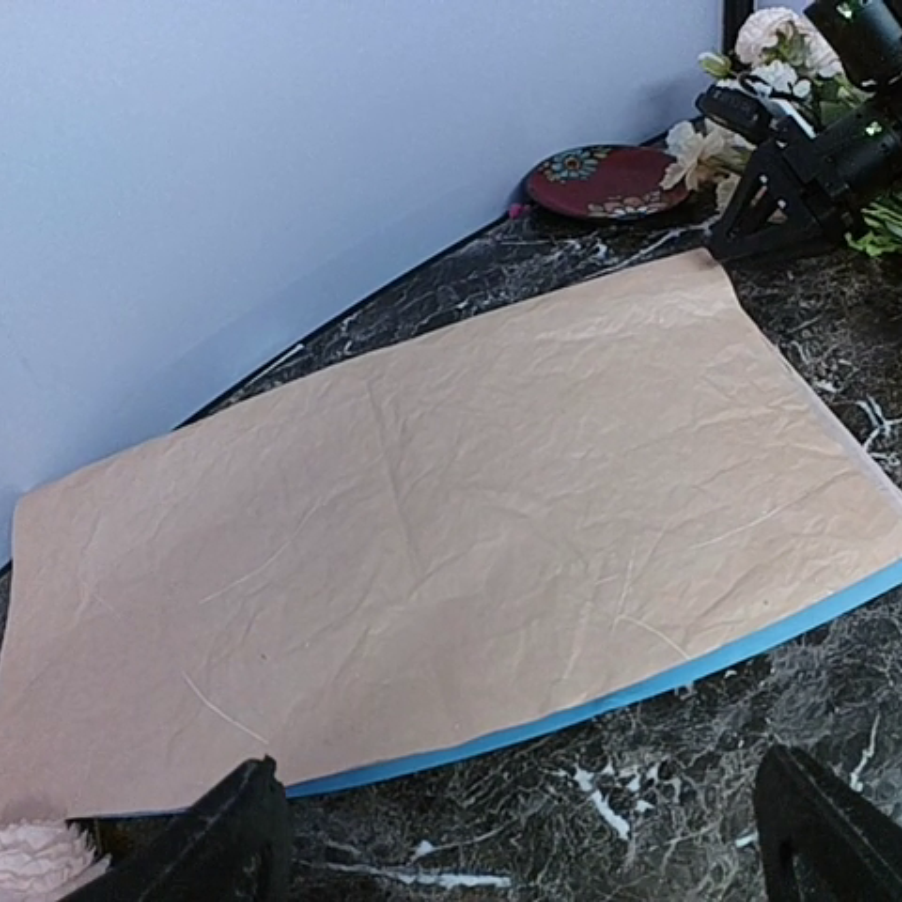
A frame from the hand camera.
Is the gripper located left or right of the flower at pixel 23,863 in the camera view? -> right
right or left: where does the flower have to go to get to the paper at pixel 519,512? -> right
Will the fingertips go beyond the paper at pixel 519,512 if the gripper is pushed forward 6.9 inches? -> no
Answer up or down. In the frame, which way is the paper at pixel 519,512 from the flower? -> up
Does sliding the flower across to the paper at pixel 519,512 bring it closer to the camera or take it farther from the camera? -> farther
